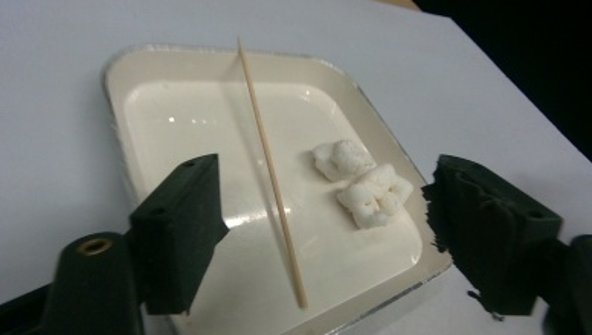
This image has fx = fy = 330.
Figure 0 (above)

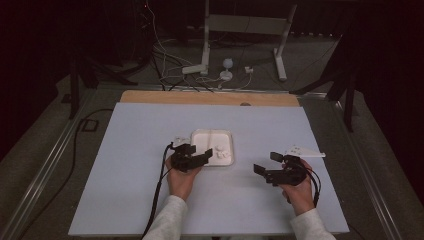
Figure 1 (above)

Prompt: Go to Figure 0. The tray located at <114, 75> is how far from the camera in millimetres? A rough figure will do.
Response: 144

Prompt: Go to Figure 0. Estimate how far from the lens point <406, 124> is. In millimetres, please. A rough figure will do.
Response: 256

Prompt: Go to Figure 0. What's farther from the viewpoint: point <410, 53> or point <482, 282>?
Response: point <410, 53>

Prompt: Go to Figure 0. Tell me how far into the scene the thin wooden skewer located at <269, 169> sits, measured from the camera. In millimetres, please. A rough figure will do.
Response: 167

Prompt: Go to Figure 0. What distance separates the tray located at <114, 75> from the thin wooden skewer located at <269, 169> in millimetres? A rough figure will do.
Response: 82

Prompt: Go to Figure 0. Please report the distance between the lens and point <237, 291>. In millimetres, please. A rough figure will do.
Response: 126

